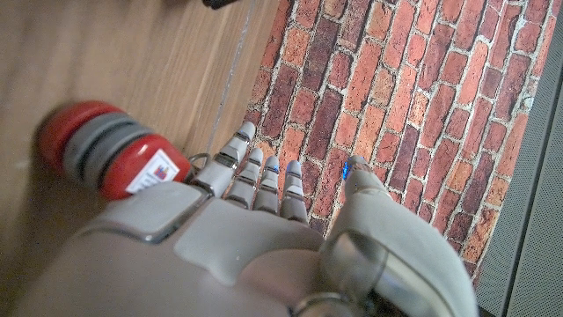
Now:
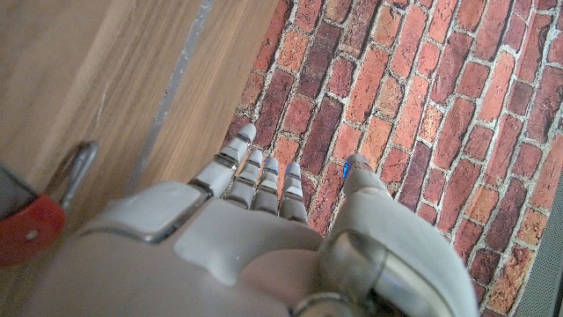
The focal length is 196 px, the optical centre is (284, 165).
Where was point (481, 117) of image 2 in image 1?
[460, 101]
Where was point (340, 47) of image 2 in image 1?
[339, 42]
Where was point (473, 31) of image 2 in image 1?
[454, 23]
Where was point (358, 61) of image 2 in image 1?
[355, 54]
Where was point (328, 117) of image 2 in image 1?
[330, 107]
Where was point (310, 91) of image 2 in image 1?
[313, 84]
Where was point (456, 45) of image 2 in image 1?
[440, 36]
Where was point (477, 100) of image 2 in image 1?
[456, 86]
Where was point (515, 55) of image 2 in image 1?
[489, 44]
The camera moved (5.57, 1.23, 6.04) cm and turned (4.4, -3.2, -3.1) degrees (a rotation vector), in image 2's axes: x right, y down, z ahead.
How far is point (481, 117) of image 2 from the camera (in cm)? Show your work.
Match in image 1: (460, 101)
Lens distortion: small
Corrected for the turn = (460, 101) rotated by (-4.4, 3.2, 3.1) degrees = (480, 124)
Shift in y = 124 - 117 = 7 px, too small to triangulate
Estimated depth ≈ 53.0 cm
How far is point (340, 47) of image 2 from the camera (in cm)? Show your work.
Match in image 1: (339, 42)
Lens distortion: small, but non-square pixels can throw off triangulation
Estimated depth ≈ 50.4 cm
